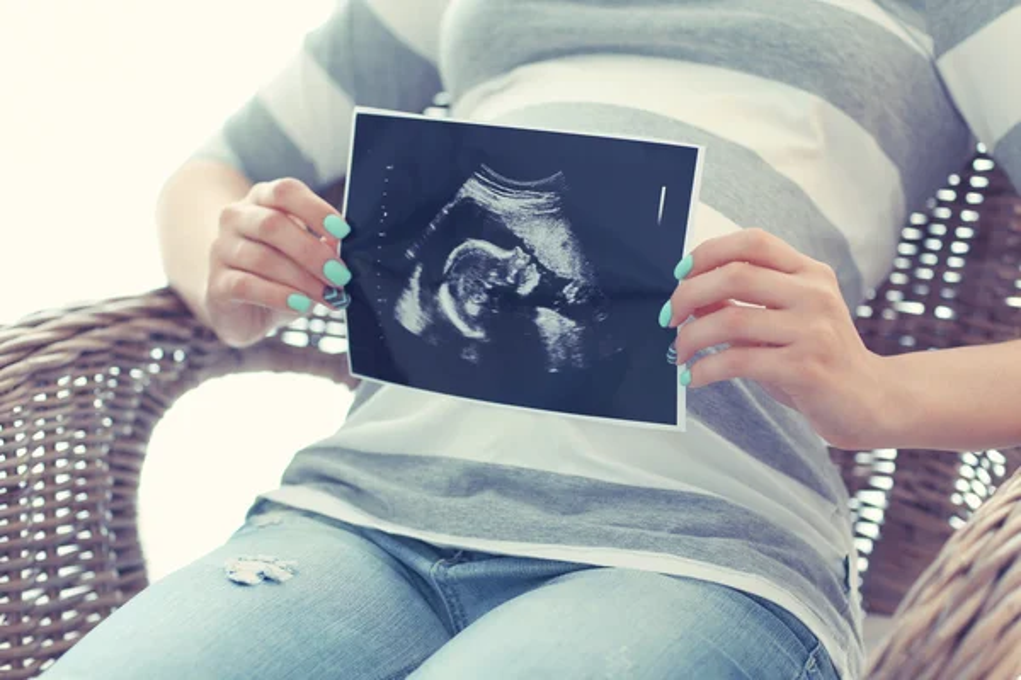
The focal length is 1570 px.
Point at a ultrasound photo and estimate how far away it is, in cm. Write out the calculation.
Pixel: (516, 266)
Edge pixels: (342, 208), (673, 330)
Size in the image = sqrt((673 - 342)^2 + (330 - 208)^2) = 353 px
Real size ≈ 15.3 cm
Depth = focal length * real size / size in the image = 1570 * 15.3 / 353 = 68.0 cm
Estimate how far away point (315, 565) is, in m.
0.70
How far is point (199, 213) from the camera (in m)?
0.84
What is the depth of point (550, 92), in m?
0.79
